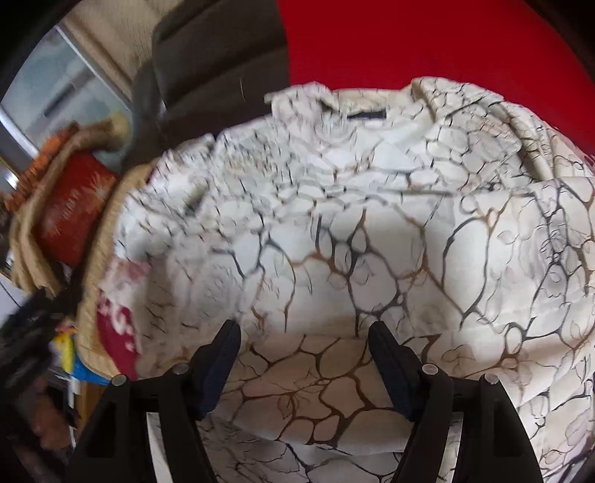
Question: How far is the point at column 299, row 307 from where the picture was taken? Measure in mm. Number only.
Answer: 137

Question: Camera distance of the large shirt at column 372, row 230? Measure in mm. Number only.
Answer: 134

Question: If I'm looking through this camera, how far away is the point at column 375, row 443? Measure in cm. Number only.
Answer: 6.9

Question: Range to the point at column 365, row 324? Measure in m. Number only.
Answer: 0.120

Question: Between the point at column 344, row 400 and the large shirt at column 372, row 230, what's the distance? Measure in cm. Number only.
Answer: 9.7

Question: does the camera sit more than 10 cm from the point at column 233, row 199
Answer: yep

